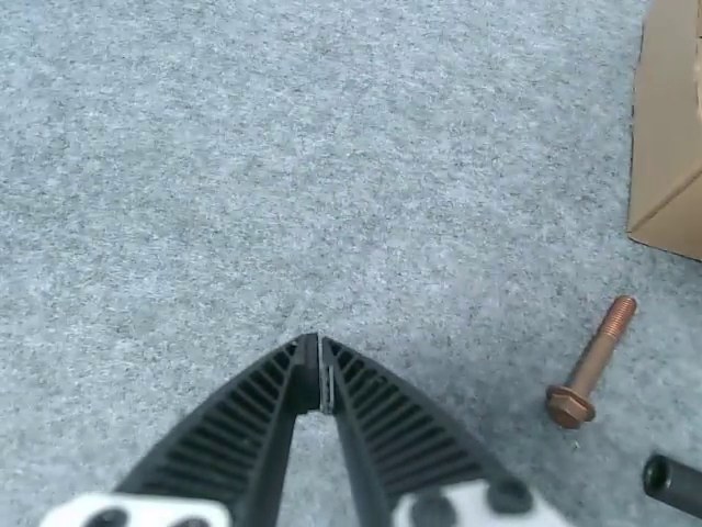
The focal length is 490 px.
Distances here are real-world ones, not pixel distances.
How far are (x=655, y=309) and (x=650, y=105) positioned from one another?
11.6 cm

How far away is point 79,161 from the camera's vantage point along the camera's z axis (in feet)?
0.85

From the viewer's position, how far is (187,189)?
0.845ft

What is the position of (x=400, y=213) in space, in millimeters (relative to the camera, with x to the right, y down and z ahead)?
(27, -27, 261)

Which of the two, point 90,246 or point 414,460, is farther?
point 90,246

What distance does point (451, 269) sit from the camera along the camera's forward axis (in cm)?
24.8

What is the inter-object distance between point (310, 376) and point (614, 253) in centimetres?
20.8

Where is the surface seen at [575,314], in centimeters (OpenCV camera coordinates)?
(11.0, 2.5, 24.3)

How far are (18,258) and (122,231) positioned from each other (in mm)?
48

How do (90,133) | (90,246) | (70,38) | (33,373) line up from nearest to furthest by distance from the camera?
(33,373) → (90,246) → (90,133) → (70,38)

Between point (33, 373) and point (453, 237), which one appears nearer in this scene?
point (33, 373)

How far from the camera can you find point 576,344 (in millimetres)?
237

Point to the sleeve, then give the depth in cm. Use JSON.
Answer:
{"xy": [670, 484], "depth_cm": 19.7}

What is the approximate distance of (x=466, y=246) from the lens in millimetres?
255

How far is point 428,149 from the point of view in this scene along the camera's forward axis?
0.921 ft

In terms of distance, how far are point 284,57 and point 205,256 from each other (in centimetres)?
14.0

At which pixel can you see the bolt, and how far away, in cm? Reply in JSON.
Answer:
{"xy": [589, 361], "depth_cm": 22.4}

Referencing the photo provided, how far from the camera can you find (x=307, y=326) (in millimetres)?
230

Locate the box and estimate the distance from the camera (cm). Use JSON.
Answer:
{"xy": [670, 121], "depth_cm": 24.8}

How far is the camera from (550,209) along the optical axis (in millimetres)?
270
